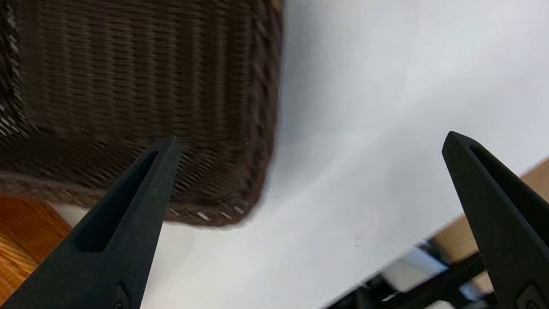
How far does the camera sit from the spot at pixel (302,10)? Reply in plain English. Its depth is about 35.9 centimetres.
Tell me the distance between the spot at pixel (184,4) and the spot at pixel (446,102). Reply in plain English. ~27.4 centimetres
What depth would a depth sensor at the camera report for the spot at pixel (545,142)? Reply in plain English. The depth is 32.6 centimetres.
Is the spot at pixel (74,106) in excess of 60 centimetres from the lens? no
Give the depth of the spot at pixel (344,142) relative to the camera. Reply in plain English. 37.4 centimetres or so.
